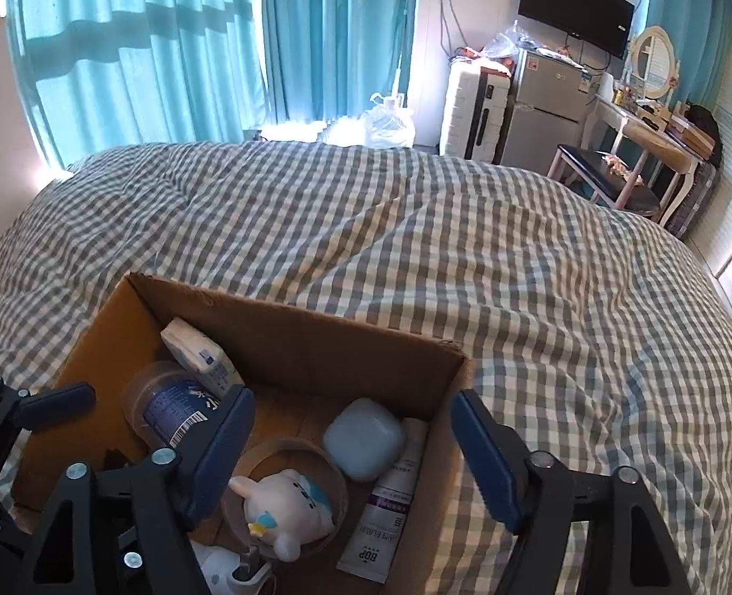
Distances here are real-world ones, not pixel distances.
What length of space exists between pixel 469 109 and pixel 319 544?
68.27 inches

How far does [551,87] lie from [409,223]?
159.9cm

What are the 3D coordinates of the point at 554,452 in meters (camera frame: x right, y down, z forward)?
(0.140, 0.113, 0.195)

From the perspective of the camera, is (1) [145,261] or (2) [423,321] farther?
(1) [145,261]

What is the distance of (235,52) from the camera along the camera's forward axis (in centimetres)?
130.4

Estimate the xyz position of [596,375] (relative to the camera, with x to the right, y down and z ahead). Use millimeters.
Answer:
(205, 68, 234)

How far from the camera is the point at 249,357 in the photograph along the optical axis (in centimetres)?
20.5

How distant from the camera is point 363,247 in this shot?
1.081ft

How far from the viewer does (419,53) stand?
5.083 feet

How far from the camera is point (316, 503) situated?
0.158 meters

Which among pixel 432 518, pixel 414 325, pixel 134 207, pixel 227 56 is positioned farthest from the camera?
pixel 227 56

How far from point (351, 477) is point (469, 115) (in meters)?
1.693

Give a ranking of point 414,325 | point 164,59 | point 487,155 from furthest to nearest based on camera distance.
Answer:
point 487,155
point 164,59
point 414,325

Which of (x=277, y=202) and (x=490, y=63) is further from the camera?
(x=490, y=63)

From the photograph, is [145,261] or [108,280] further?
[145,261]

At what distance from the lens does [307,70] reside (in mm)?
1729

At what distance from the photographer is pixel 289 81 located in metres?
1.790

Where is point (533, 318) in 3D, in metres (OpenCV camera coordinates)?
(0.151, 0.018, 0.269)

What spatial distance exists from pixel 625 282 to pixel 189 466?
1.522ft

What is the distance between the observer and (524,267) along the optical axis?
0.314m

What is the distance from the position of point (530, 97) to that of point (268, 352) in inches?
69.17

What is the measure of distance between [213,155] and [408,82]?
1.743 m

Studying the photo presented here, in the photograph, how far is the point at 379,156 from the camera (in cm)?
44.3
